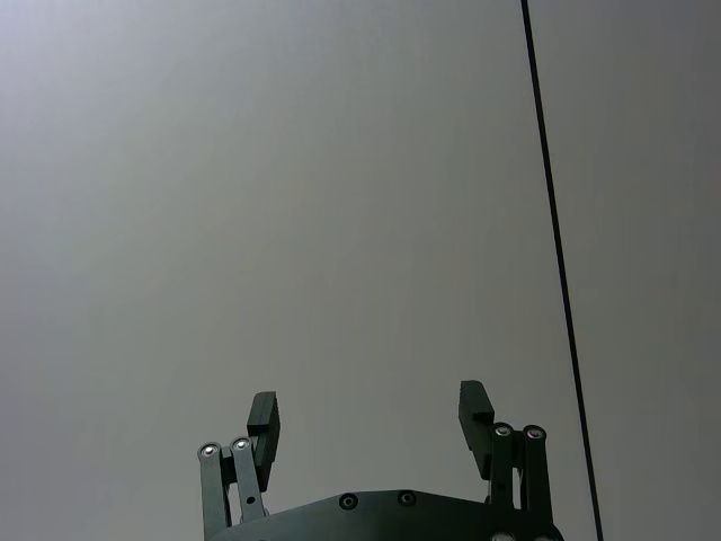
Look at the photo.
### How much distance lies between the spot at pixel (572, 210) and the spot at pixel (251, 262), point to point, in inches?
Somewhere around 10.6 inches.

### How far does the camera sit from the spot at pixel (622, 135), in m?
About 0.298 meters from the camera.

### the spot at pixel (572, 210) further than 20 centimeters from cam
yes

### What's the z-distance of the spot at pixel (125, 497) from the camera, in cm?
Roughly 51.5 centimeters from the viewpoint.

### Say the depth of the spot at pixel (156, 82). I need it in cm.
The camera is 40.5 centimeters from the spot at pixel (156, 82).

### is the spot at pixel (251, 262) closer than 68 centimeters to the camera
yes

